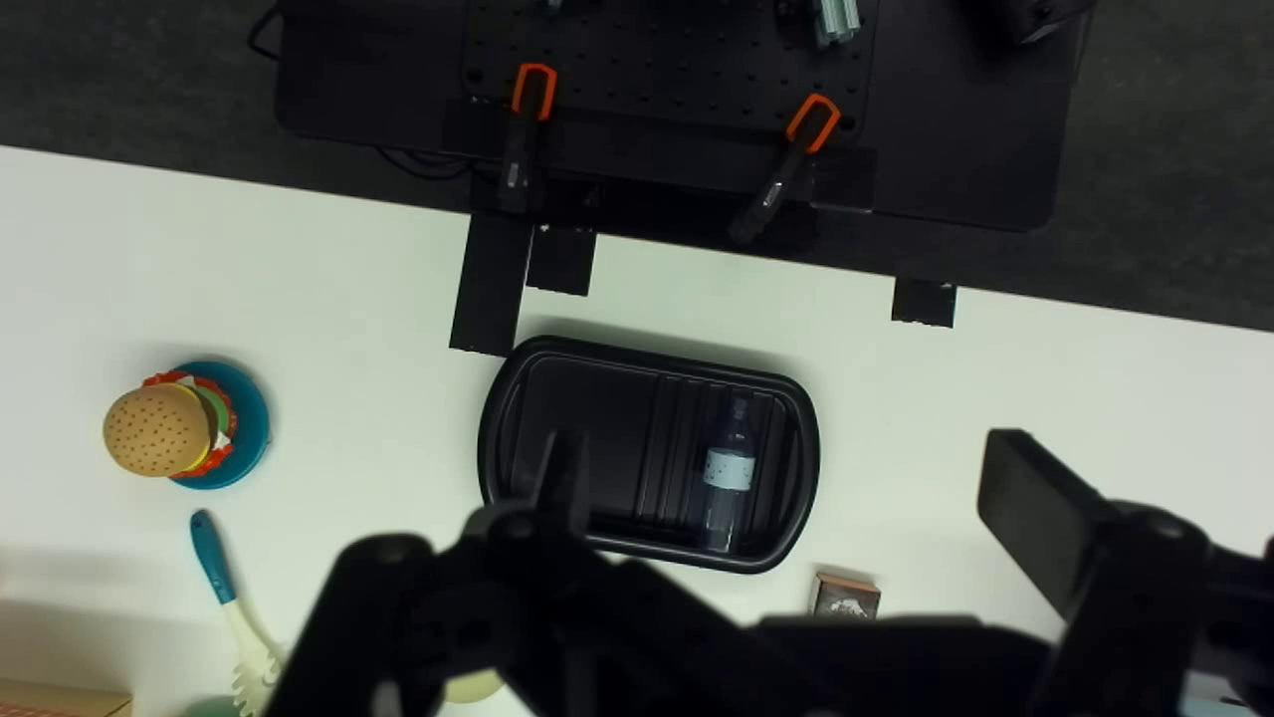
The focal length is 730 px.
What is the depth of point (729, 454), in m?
0.54
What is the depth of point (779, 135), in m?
0.57
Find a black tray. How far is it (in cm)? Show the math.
Pixel: (634, 396)
Endpoints: (481, 426), (815, 483)
Size in the image = √((815 − 481)² + (483 − 426)²) = 339 px
True size ≈ 25.9 cm
Depth = focal length × true size / size in the image = 730 × 25.9 / 339 = 55.8 cm
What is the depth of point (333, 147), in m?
1.38
